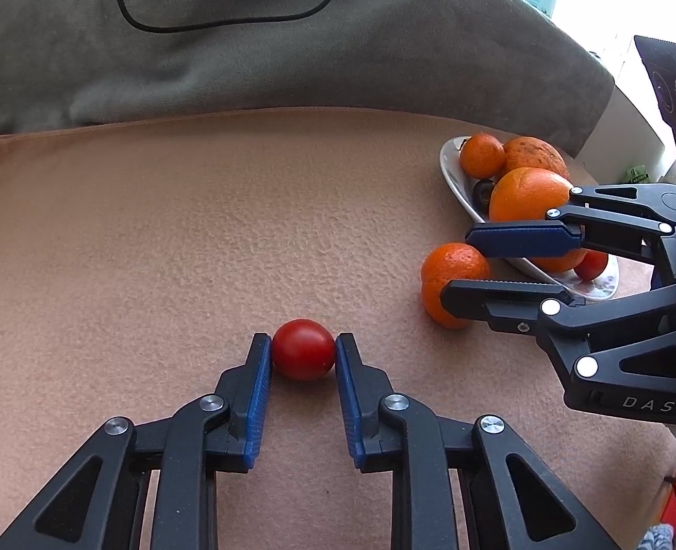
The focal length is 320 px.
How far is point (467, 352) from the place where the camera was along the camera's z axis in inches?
5.77

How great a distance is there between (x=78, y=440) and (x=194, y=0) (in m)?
0.260

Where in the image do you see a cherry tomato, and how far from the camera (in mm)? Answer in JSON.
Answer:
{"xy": [303, 349], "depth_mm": 110}

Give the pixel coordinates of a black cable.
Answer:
(229, 22)

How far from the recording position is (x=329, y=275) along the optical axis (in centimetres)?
15.7

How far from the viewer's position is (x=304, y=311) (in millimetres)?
142

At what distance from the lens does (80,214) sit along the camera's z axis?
142 mm

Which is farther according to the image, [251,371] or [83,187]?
[83,187]

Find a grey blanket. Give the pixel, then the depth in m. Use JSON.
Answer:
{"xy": [207, 52], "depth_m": 0.175}

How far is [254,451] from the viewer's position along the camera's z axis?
71 millimetres

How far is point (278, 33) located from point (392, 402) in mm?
236

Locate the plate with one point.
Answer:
(457, 176)

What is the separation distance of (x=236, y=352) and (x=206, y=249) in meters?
0.058

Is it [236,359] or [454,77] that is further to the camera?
[454,77]

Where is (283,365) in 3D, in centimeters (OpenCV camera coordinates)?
(-1.9, 3.3, 11.1)

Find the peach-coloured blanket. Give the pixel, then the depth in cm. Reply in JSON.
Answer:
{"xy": [155, 238], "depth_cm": 14.6}

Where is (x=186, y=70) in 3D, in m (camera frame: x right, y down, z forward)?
(-0.108, -0.152, 0.179)

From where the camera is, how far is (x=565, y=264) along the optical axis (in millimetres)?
161

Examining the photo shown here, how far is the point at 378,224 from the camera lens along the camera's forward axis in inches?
7.38

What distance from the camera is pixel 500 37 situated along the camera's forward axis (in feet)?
0.727

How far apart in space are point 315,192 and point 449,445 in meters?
0.163

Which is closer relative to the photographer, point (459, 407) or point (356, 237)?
point (459, 407)

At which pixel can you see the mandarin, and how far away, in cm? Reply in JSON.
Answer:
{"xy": [452, 274], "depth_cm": 13.4}
